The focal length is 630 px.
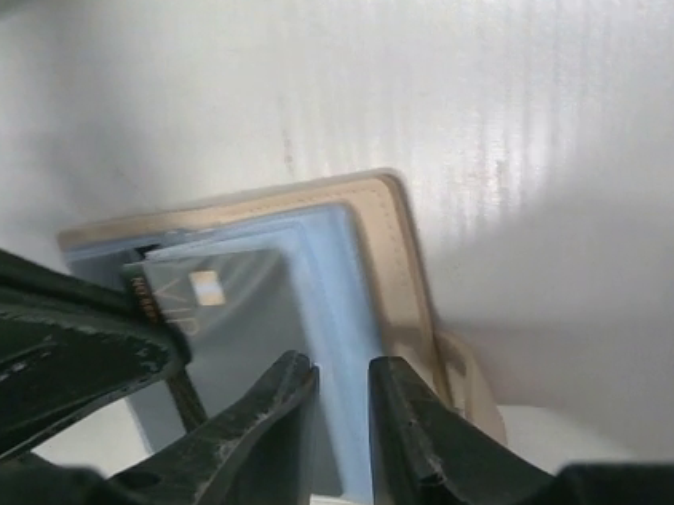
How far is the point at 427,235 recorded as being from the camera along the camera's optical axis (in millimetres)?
147

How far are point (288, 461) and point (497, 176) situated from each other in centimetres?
7.3

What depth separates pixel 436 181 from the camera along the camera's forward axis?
0.461ft

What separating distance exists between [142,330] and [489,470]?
138 mm

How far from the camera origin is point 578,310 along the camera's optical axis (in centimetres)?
13.0

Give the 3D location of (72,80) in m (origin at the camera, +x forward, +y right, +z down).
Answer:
(0.210, -0.087, -0.056)

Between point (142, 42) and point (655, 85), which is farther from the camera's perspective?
point (142, 42)

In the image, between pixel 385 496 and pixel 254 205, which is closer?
pixel 385 496

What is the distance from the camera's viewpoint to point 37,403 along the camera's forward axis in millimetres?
183

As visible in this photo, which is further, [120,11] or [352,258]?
[120,11]

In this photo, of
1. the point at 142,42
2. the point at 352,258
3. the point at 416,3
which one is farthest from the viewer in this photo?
the point at 142,42

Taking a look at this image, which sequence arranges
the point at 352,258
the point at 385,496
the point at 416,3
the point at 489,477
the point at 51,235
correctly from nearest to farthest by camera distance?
the point at 489,477
the point at 385,496
the point at 416,3
the point at 352,258
the point at 51,235

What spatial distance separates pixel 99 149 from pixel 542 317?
15.6cm

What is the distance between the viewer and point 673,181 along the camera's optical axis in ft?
0.36

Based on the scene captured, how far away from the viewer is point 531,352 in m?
0.14

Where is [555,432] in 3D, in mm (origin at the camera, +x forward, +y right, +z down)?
(144, 51, 42)

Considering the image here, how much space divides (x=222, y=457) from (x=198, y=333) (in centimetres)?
11.6

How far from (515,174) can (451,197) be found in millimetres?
16

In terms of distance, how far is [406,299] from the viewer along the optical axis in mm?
155

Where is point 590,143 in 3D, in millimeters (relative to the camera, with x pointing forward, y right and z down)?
(118, 48, -21)

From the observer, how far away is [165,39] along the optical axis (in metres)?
0.18

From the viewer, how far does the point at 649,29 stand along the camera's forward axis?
10.6cm

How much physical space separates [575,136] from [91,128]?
0.16 metres
